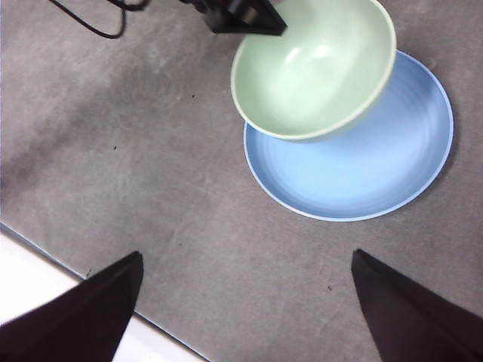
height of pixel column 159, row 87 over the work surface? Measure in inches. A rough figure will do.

0 in

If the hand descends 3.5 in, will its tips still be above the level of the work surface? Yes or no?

yes

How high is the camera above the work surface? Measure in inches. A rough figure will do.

13 in

